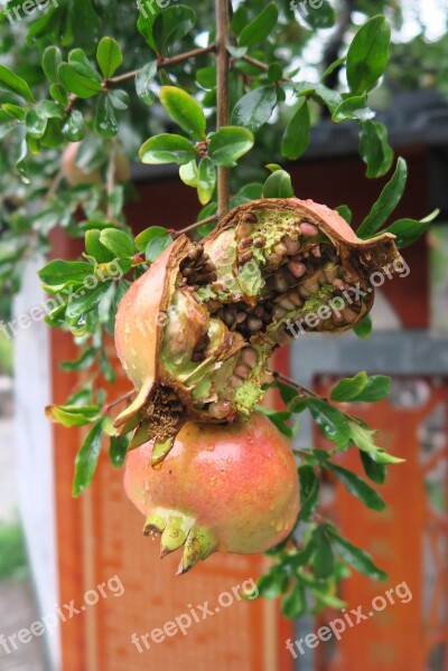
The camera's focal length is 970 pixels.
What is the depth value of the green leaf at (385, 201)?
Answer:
Roughly 41.2 cm from the viewpoint.
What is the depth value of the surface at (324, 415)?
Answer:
Roughly 45.8 cm from the viewpoint.
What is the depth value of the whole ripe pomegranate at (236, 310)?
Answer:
Roughly 39.5 cm from the viewpoint.
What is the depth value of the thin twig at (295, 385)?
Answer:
Roughly 45.6 cm from the viewpoint.
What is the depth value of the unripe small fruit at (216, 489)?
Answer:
Roughly 38.4 cm from the viewpoint.
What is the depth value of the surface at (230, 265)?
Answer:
Roughly 38.6 cm from the viewpoint.
